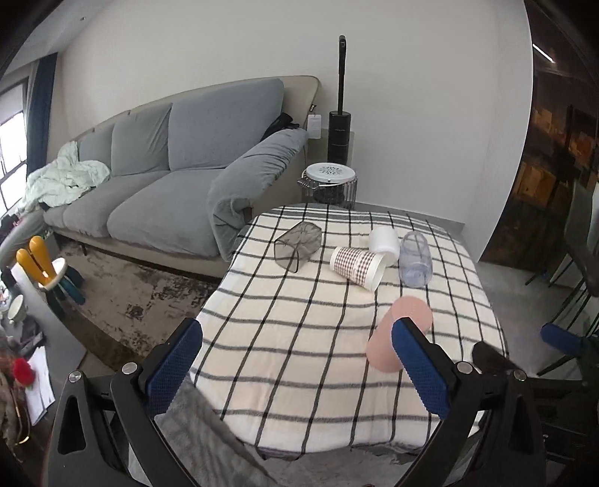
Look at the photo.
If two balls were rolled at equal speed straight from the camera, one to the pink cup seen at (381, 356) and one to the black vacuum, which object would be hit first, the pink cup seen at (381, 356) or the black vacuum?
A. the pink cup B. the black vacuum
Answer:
A
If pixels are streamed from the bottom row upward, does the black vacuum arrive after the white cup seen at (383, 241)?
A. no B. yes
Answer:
B
